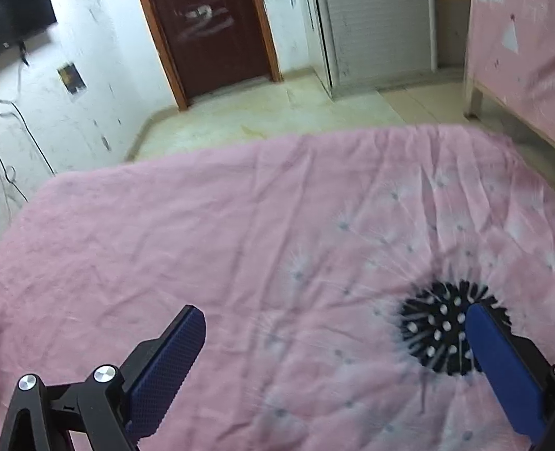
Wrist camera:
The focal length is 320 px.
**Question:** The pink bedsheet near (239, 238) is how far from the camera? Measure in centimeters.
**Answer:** 19.5 cm.

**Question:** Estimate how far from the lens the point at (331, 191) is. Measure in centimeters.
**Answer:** 20.3 cm.

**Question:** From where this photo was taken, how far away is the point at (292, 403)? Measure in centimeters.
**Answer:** 11.9 cm.

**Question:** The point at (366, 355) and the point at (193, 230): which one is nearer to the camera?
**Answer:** The point at (366, 355).

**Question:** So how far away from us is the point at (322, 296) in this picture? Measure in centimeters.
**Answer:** 15.3 cm.

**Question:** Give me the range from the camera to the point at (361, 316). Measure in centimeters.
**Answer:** 14.0 cm.

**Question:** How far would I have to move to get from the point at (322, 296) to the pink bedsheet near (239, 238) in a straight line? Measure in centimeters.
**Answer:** 6.8 cm.

